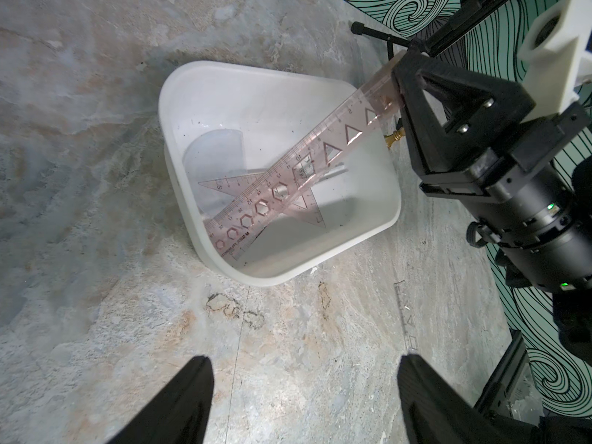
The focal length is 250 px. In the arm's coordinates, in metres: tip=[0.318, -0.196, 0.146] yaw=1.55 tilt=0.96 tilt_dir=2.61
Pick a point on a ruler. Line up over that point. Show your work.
Ruler: pixel (373, 104)
Spot straight below the gripper: (207, 340)
Offset right in the picture ≈ 0.075 m
Offset up in the picture ≈ 0.168 m
Picture right, in the arm's axes = (cos(yaw), sin(yaw)) = (cos(1.55), sin(1.55)) = (0.021, 1.000)
Picture up, in the arm's axes = (-sin(yaw), cos(yaw)) = (-1.000, 0.021)
Move = offset right × picture right + offset up × picture up = 0.075 × (0.021, 1.000) + 0.168 × (-1.000, 0.021) = (-0.166, 0.079) m
New position = tip + move = (0.318, -0.196) + (-0.166, 0.079) = (0.152, -0.117) m
Distance to move = √((-0.166)² + 0.079²) = 0.184 m
Lined up already (within 0.02 m)? 0.184 ≥ 0.02, so no
